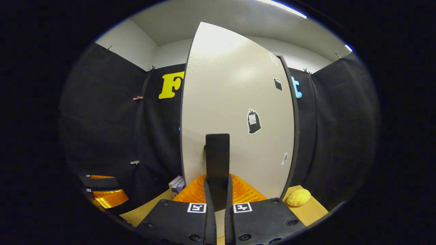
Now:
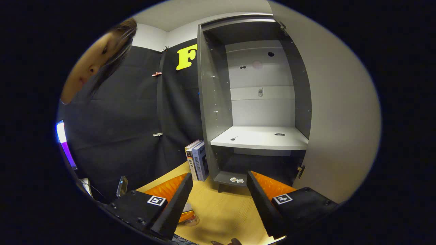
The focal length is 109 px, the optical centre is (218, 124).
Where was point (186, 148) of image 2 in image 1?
[171, 184]
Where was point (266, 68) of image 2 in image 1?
hidden
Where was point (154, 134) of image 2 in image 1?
[131, 162]
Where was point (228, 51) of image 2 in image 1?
hidden
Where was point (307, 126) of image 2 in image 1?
hidden
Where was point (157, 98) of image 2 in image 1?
[136, 125]
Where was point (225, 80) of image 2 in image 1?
hidden
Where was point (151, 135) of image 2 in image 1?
[128, 162]
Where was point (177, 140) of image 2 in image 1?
[154, 170]
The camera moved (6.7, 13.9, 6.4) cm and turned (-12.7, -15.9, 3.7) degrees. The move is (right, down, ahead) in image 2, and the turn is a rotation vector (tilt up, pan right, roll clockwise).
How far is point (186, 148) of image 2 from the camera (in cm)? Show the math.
Same point in image 1: (171, 184)
Lens distortion: too large to triangulate
Estimated depth ≈ 55.4 cm
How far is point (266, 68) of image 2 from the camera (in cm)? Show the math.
Same point in image 1: hidden, so can't triangulate
Estimated depth ≈ 49.3 cm
